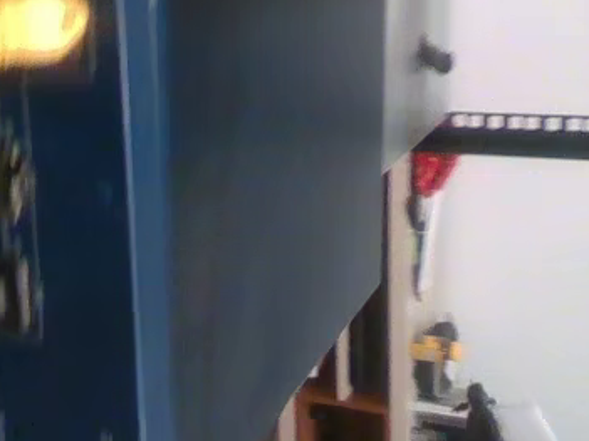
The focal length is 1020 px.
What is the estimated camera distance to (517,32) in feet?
5.06

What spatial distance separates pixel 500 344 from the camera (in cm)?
151.3

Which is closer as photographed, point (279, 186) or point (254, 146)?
point (254, 146)

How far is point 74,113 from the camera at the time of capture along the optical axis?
0.634 feet

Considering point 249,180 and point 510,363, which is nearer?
point 249,180

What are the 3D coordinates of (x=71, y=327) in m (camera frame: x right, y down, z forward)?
(-0.045, 0.022, 0.207)

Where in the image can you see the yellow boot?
(27,25)

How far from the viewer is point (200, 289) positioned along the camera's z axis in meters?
0.23

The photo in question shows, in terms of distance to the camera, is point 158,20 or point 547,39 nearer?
point 158,20

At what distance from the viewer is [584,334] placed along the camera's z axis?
4.874 ft

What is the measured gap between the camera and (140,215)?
19.7 centimetres

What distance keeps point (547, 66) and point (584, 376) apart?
1.486ft

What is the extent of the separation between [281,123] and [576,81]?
4.391 feet

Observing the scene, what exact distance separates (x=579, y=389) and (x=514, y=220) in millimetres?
263

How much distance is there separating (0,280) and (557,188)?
1.29 metres

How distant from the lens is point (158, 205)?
0.670ft

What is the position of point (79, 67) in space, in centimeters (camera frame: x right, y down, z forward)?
(-4.1, -2.9, 19.0)

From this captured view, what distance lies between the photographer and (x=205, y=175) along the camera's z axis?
22.6cm
